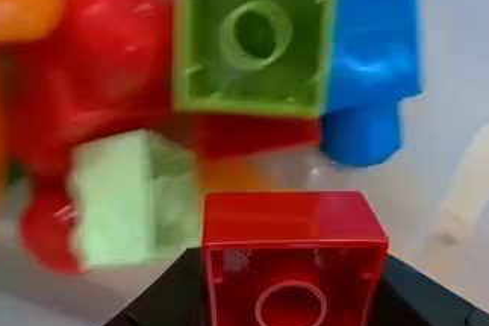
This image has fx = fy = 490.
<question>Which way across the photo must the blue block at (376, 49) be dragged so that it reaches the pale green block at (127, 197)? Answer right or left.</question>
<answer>left</answer>
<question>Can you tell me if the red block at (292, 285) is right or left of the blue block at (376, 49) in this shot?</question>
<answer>left</answer>
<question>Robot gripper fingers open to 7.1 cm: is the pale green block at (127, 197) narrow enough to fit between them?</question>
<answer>Yes.</answer>
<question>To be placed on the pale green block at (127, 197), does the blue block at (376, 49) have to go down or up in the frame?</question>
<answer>down</answer>
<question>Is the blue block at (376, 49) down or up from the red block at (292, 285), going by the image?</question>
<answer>up</answer>
